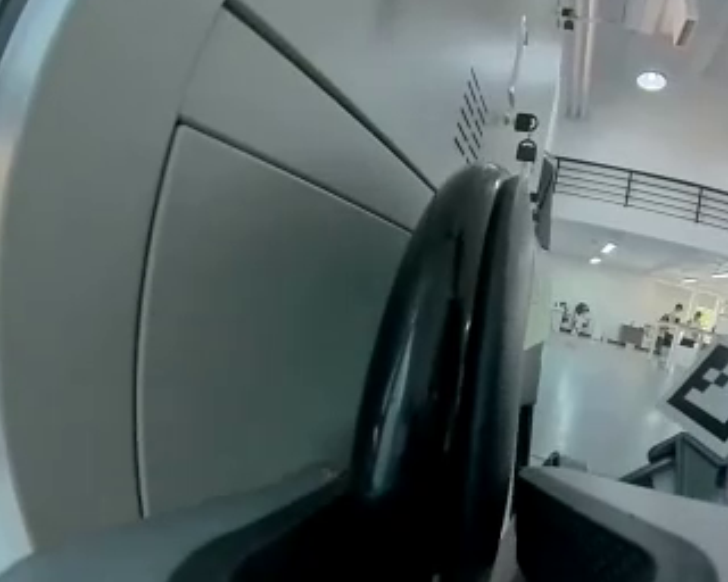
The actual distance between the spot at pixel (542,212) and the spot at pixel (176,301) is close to 193.0cm.
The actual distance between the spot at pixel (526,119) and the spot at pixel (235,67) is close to 36.3cm.
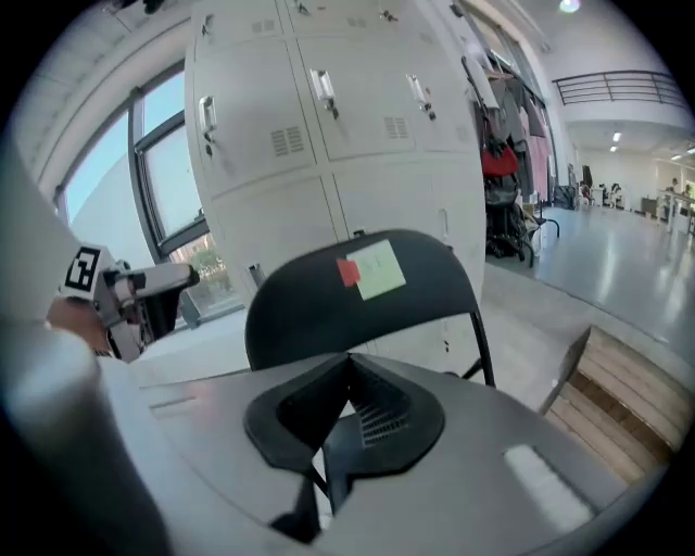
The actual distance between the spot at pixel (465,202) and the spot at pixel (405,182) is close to 26.3cm.
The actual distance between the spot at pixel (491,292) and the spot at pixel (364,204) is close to 126.3cm.
